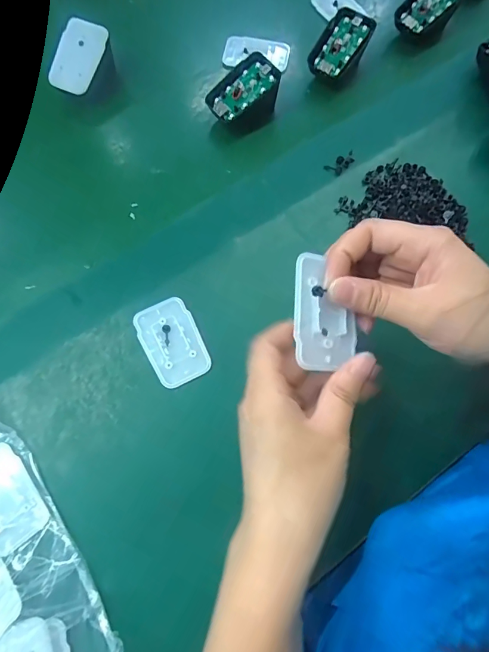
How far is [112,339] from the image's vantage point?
0.316 meters

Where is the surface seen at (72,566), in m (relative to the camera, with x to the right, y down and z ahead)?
(-0.116, 0.162, 0.262)

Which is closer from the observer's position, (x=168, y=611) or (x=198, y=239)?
(x=168, y=611)

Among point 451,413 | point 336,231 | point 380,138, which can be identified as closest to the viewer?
point 451,413

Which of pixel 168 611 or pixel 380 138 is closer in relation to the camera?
pixel 168 611

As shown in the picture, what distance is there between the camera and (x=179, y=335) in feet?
1.035

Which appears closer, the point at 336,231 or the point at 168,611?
the point at 168,611

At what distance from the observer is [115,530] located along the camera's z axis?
10.74 inches

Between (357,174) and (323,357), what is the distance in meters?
0.223

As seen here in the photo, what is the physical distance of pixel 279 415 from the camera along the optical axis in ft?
0.641

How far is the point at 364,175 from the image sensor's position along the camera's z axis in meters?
0.368

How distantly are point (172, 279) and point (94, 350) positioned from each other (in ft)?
0.299

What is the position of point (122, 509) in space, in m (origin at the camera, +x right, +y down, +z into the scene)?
(-0.088, 0.132, 0.280)

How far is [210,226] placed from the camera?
1.175 feet

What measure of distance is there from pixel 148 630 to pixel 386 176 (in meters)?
0.408

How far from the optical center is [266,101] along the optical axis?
391 millimetres

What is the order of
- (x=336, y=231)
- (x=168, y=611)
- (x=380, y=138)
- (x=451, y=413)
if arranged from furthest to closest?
(x=380, y=138)
(x=336, y=231)
(x=451, y=413)
(x=168, y=611)

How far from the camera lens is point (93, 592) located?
0.851 feet

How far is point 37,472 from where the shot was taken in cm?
28.1

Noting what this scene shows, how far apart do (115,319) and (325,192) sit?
223 millimetres

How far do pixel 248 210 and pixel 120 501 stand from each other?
26.4cm

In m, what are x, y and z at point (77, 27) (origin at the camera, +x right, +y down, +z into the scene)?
(-0.162, -0.290, 0.378)

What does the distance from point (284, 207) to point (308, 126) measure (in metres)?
0.108
